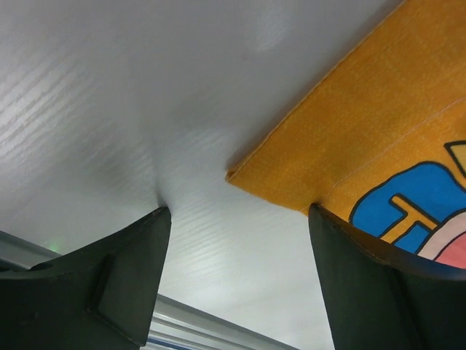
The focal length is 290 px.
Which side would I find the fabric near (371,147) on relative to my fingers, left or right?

right

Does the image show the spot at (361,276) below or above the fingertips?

below

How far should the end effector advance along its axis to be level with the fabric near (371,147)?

roughly 0.3 in

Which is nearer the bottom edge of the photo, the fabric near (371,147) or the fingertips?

the fingertips

